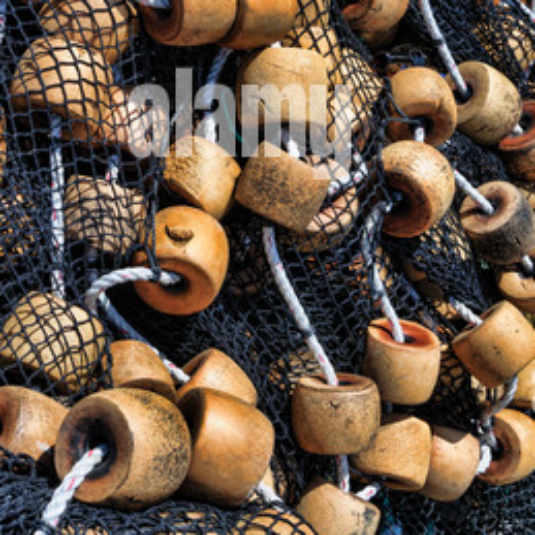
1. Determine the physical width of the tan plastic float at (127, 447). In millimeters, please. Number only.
140
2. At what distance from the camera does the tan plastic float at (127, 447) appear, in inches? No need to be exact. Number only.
74
